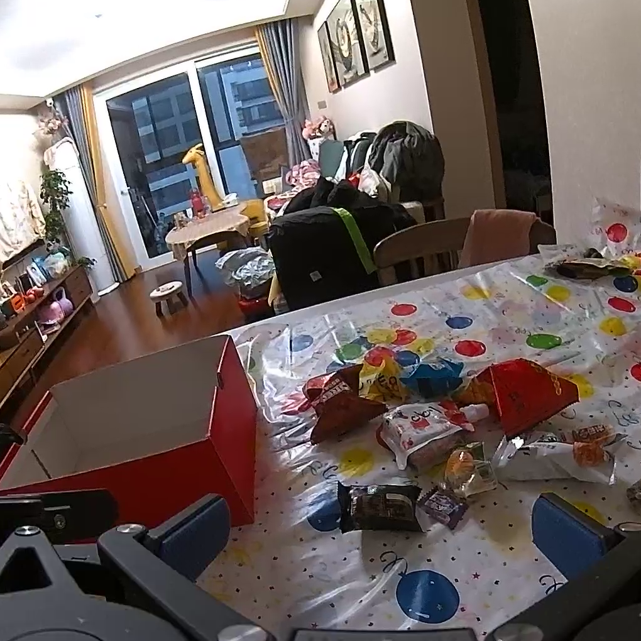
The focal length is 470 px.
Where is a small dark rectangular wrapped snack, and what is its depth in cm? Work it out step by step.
Location: (379, 505)
Edge pixels: (339, 507), (417, 507)
Size in the image = 417 - 339 = 78 px
Physical size ~ 6.7 cm
Distance = focal length * physical size / size in the image = 470 * 6.7 / 78 = 40.4 cm
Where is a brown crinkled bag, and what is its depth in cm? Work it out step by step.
Location: (339, 406)
Edge pixels: (329, 376), (351, 431)
Size in the image = sqrt((351 - 329)**2 + (431 - 376)**2) = 59 px
Physical size ~ 6.5 cm
Distance = focal length * physical size / size in the image = 470 * 6.5 / 59 = 51.8 cm
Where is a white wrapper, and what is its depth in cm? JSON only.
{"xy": [549, 460], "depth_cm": 38.6}
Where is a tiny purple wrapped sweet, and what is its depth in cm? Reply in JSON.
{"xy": [442, 505], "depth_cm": 39.6}
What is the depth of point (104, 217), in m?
4.090
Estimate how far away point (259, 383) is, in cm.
64.6
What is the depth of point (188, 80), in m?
3.871
